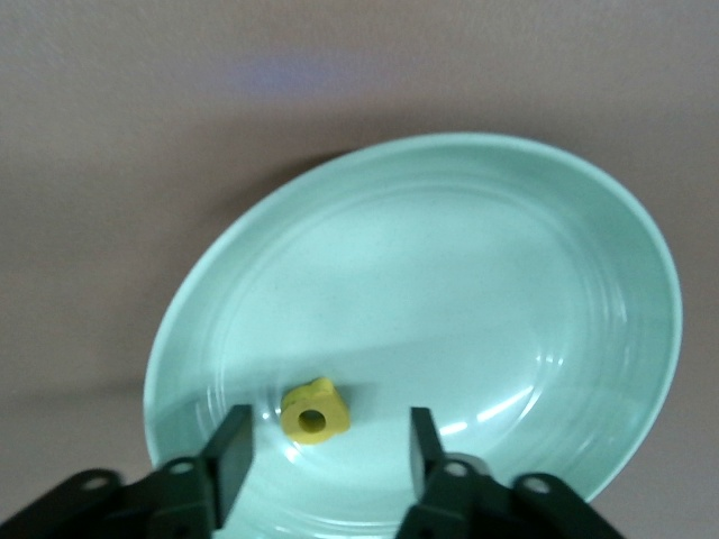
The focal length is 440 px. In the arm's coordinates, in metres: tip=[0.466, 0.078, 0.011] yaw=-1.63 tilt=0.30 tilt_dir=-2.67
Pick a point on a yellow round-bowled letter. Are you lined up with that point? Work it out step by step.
Yellow round-bowled letter: pixel (315, 411)
Going straight down, the gripper lands at: (331, 418)
Error right in the image: about -0.006 m
Error up in the image: about 0.000 m
Image right, in the arm's axes = (cos(yaw), sin(yaw)) = (cos(-1.63), sin(-1.63)) = (-0.059, -0.998)
Image up, in the arm's axes = (-sin(yaw), cos(yaw)) = (0.998, -0.059)
Move = error right * image right + error up * image up = -0.006 * (-0.059, -0.998) + 0.000 * (0.998, -0.059) = (0.000, 0.006) m
Goal = tip + move = (0.466, 0.078) + (0.000, 0.006) = (0.466, 0.084) m
Distance to move = sqrt(0.000^2 + 0.006^2) = 0.006 m
Lined up (within 0.02 m)? 0.006 < 0.02, so yes
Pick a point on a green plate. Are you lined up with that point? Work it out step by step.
Green plate: pixel (506, 281)
Going straight down, the gripper lands at: (331, 418)
Error right in the image: about 0.068 m
Error up in the image: about 0.051 m
Image right, in the arm's axes = (cos(yaw), sin(yaw)) = (cos(-1.63), sin(-1.63)) = (-0.059, -0.998)
Image up, in the arm's axes = (-sin(yaw), cos(yaw)) = (0.998, -0.059)
Move = error right * image right + error up * image up = 0.068 * (-0.059, -0.998) + 0.051 * (0.998, -0.059) = (0.047, -0.071) m
Goal = tip + move = (0.466, 0.078) + (0.047, -0.071) = (0.513, 0.007) m
Distance to move = sqrt(0.047^2 + (-0.071)^2) = 0.085 m
Lined up (within 0.02 m)? 0.085 >= 0.02, so no
